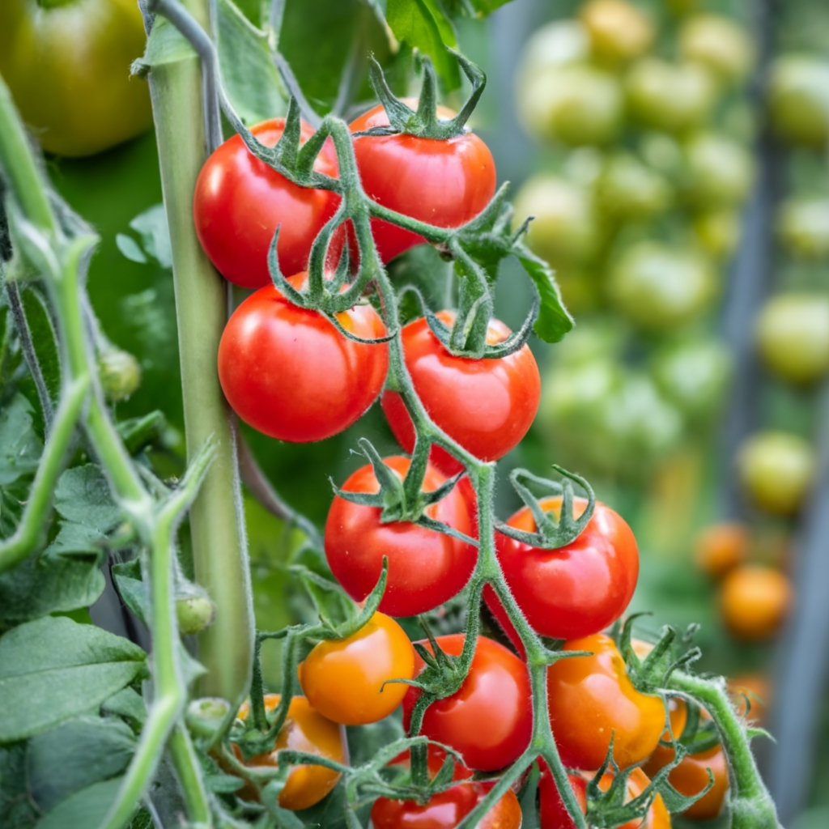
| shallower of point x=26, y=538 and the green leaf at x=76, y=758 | point x=26, y=538 |
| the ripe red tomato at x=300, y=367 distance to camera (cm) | 34 |
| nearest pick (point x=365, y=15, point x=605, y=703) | point x=605, y=703 |
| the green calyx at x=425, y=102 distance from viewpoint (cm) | 36 |
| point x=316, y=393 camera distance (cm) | 34 |
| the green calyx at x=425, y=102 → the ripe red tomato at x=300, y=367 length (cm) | 8 |
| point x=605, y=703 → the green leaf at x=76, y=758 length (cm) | 13 |
